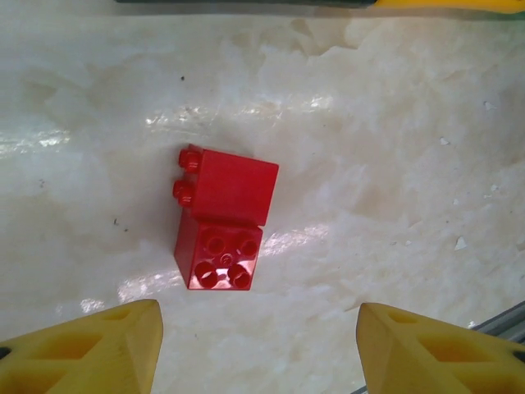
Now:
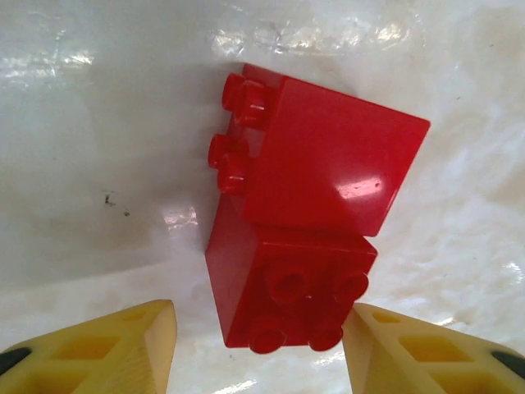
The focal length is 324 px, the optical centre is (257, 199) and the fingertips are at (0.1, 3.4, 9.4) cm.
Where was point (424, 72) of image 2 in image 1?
[289, 141]
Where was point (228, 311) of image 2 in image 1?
[187, 266]
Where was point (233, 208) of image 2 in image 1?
[187, 215]
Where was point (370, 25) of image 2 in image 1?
[254, 119]
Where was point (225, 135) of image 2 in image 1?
[181, 180]
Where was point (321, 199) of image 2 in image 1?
[230, 205]
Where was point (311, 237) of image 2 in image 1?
[227, 224]
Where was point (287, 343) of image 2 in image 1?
[220, 279]
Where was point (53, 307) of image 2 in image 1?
[78, 295]
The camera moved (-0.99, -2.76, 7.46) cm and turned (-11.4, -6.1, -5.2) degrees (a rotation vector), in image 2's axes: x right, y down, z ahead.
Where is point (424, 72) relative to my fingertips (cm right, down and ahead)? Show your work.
In image 1: (289, 141)
Lens distortion: small
With the camera's turn undone = (289, 141) rotated by (11.4, 6.1, 5.2) degrees = (336, 74)
Parallax in x = 336 − 424 = -88 px
Pixels from centre = 336 − 257 = 79 px
Depth = (focal length × move right − pixels from centre × move ahead) / parallax = (324 × (-0.99) − 79 × 7.46) / (-88) = (-320.76 − 589.34) / (-88) = -910.1 / (-88) = 10.3 cm
Right of the camera = (x − centre x) × depth / focal length = (424 − 257) × 10.3 / 324 = 5.3 cm
Down from the camera = (y − centre y) × depth / focal length = (72 − 199) × 10.3 / 324 = -4.0 cm
From the fingertips = (right, down, depth) − fingertips = (5.3, -4.0, 10.3) − (0.1, 3.4, 9.4) = (5.2, -7.4, 0.9) cm
Between the fingers? no
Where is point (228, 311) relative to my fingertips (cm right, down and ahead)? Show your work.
In image 1: (187, 266)
Lens distortion: small
With the camera's turn undone = (187, 266) rotated by (11.4, 6.1, 5.2) degrees = (221, 195)
Parallax in y = 195 − 311 = -116 px
Pixels from centre = 195 − 199 = -4 px
Depth = (focal length × move down − pixels from centre × move ahead) / parallax = (324 × (-2.76) − (-4) × 7.46) / (-116) = (-894.24 − (-29.84)) / (-116) = -864.4 / (-116) = 7.5 cm
Right of the camera = (x − centre x) × depth / focal length = (228 − 257) × 7.5 / 324 = -0.7 cm
Down from the camera = (y − centre y) × depth / focal length = (311 − 199) × 7.5 / 324 = 2.6 cm
From the fingertips = (right, down, depth) − fingertips = (-0.7, 2.6, 7.5) − (0.1, 3.4, 9.4) = (-0.8, -0.8, -1.9) cm
Between the fingers? maybe
